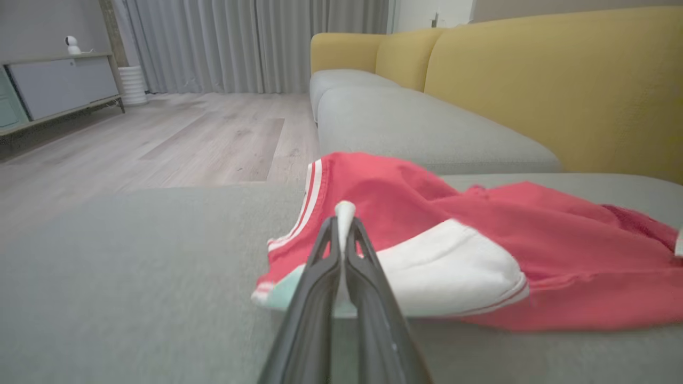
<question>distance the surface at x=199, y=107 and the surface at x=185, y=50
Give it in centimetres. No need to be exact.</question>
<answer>112 centimetres</answer>
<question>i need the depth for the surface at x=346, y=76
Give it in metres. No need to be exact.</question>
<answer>1.81 metres</answer>
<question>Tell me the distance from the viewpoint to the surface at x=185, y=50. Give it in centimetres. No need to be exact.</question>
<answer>302 centimetres</answer>
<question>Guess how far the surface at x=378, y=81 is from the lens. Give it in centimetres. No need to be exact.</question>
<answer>159 centimetres</answer>
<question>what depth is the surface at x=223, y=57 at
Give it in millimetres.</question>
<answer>3102 millimetres</answer>
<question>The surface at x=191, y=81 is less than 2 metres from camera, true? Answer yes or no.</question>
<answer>no</answer>
